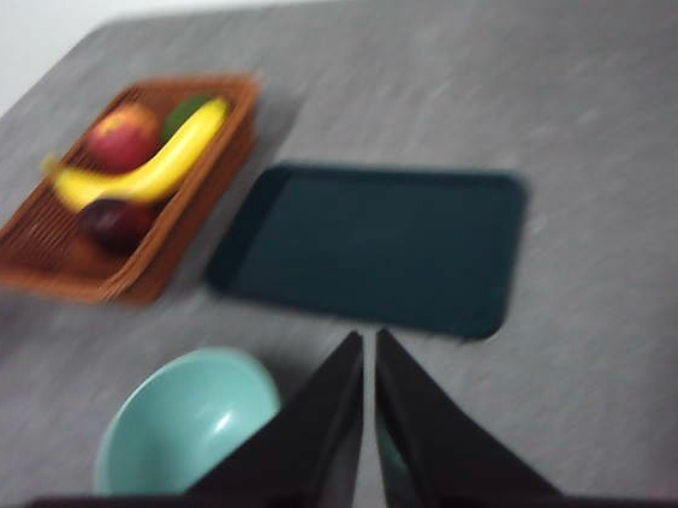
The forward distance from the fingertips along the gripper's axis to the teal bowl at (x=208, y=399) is 20.7 centimeters.
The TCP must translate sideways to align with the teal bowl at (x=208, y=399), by 11.2 centimeters to the left.
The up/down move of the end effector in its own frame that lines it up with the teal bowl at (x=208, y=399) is 18.6 centimeters down.
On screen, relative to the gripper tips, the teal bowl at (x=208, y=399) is lower.
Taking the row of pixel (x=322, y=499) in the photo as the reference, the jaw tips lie above it.
